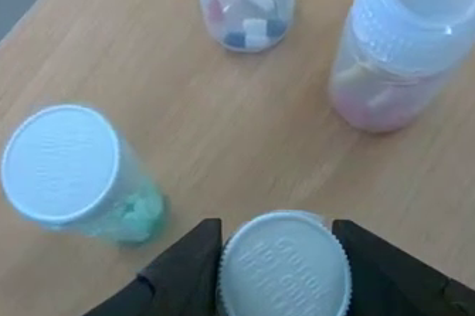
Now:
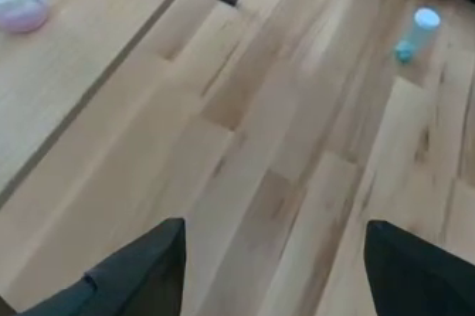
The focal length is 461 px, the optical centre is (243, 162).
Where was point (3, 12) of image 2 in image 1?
[371, 111]
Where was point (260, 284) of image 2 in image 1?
out of view
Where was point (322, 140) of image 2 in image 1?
out of view
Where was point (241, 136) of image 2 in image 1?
out of view
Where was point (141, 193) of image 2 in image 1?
hidden
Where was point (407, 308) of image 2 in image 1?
on the gripper
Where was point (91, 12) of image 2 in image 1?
out of view
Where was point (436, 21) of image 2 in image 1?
out of view
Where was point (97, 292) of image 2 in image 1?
on the gripper
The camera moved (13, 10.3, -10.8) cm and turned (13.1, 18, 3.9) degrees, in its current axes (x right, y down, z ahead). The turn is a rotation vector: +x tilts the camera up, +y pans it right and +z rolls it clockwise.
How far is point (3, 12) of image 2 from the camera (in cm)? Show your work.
Same point in image 1: (371, 111)
Lens distortion: small
Corrected for the turn = (371, 111) rotated by (-13.1, -18, -3.9) degrees = (222, 214)
Parallax in x = 222 - 3 = 219 px
Pixels from centre = 222 - 243 = -21 px
Depth = (focal length * move right - pixels from centre * move ahead) / parallax = (461 * 13 - (-21) * (-10.8)) / 219 = (5993 - 226.8) / 219 = 5766.2 / 219 = 26.3 cm
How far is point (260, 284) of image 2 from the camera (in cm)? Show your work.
Same point in image 1: out of view, so can't triangulate
Estimated depth: about 38.0 cm
